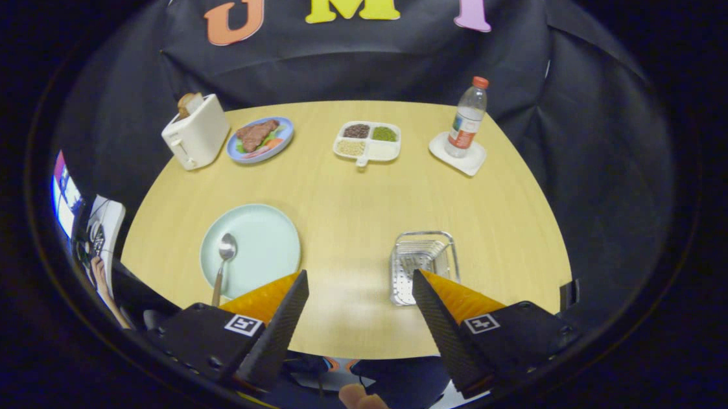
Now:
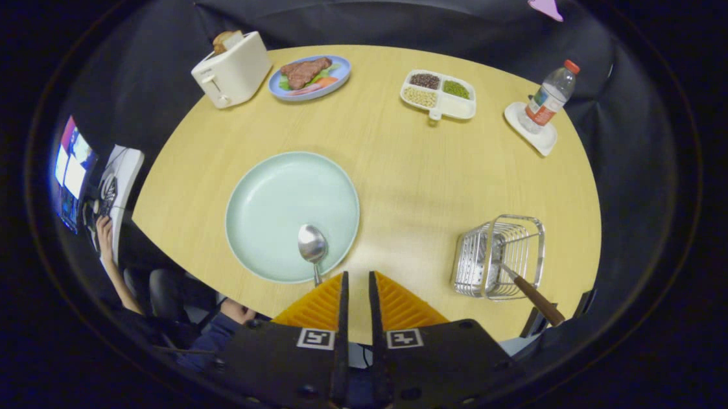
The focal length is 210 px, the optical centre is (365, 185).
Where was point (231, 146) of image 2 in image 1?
[200, 202]
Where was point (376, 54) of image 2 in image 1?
[316, 110]
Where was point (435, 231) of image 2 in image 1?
[368, 257]
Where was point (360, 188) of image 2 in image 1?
[302, 230]
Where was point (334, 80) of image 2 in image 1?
[280, 140]
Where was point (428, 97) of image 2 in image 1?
[358, 146]
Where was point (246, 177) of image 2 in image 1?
[213, 226]
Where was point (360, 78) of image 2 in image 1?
[302, 136]
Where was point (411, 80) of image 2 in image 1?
[344, 133]
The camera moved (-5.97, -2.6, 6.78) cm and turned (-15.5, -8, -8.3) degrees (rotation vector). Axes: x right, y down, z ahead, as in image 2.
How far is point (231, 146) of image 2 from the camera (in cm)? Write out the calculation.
Match in image 1: (200, 202)
Lens distortion: too large to triangulate
Depth by eye ≈ 36.2 cm
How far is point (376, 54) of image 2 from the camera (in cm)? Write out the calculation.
Match in image 1: (316, 110)
Lens distortion: too large to triangulate
Depth by eye ≈ 52.3 cm
